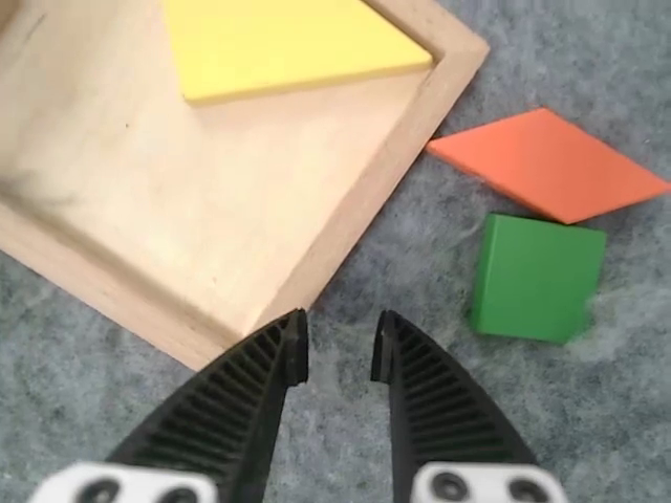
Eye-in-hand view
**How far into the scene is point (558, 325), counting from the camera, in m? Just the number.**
0.141

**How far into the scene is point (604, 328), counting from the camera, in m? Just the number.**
0.136

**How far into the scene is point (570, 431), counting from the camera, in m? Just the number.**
0.154

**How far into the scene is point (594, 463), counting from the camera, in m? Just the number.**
0.155

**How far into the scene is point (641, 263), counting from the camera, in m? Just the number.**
0.151

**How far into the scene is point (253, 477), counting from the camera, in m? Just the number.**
0.079

